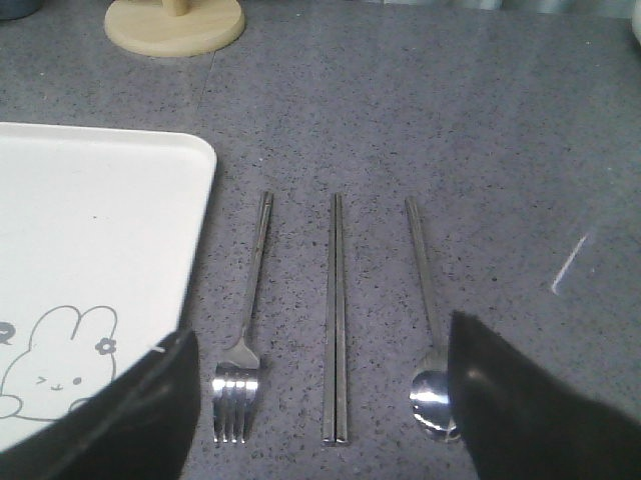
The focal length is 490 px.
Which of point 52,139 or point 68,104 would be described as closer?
point 52,139

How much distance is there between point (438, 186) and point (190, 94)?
0.801ft

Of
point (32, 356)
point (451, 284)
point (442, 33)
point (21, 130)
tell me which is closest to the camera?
point (32, 356)

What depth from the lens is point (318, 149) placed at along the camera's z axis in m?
0.422

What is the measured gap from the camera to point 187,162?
1.311 ft

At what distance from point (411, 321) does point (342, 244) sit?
74 millimetres

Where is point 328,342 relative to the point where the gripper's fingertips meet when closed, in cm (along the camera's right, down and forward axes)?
(0.4, 3.8, 18.4)

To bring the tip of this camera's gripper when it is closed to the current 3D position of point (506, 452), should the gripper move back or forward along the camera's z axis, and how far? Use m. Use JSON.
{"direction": "back", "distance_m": 0.028}

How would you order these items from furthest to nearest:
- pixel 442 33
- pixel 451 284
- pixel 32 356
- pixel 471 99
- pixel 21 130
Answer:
pixel 442 33, pixel 471 99, pixel 21 130, pixel 451 284, pixel 32 356

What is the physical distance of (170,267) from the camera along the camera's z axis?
1.086ft

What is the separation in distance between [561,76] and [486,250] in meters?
0.271

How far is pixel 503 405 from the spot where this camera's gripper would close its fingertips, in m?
0.041

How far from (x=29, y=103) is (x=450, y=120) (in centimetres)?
38.0

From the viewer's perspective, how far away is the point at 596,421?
7.3 centimetres

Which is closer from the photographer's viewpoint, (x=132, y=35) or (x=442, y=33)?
(x=132, y=35)

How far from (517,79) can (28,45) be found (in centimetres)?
50.1

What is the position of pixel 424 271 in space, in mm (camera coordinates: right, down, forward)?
(73, 30, 339)

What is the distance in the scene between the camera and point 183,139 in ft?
1.322

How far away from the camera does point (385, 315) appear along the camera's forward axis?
0.316 m

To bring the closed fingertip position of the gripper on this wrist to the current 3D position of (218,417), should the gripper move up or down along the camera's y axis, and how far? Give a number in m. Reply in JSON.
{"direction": "down", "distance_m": 0.071}

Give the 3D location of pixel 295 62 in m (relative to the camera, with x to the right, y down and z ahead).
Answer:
(-0.022, -0.172, 0.511)

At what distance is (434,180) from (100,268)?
258 mm

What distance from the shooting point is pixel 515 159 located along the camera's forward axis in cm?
42.4

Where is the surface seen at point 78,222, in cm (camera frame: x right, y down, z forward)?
(-17.0, -0.4, 35.3)

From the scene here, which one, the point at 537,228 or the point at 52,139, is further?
the point at 52,139

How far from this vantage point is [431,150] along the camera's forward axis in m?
0.428

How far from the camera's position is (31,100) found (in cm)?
44.6
